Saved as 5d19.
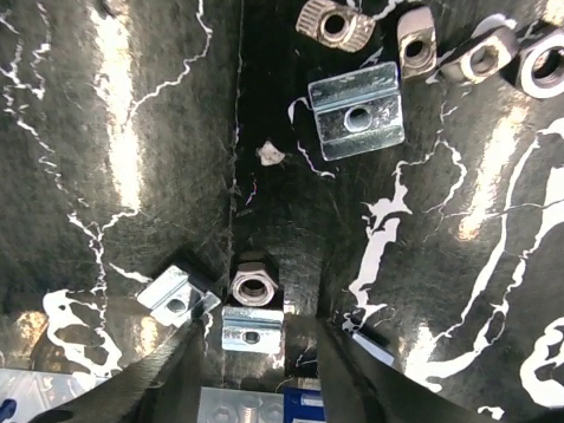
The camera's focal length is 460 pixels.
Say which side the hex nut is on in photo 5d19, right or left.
right
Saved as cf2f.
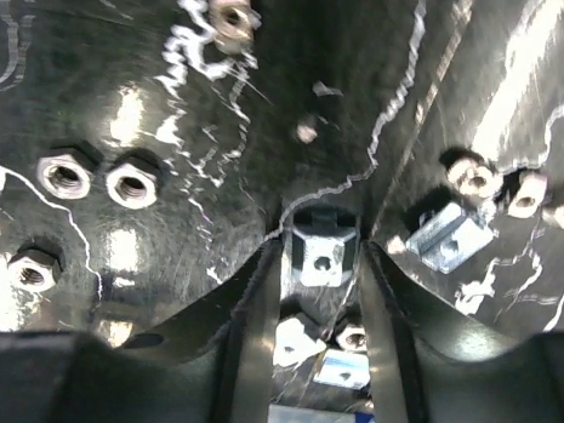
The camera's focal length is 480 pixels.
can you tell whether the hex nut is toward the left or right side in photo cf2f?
left
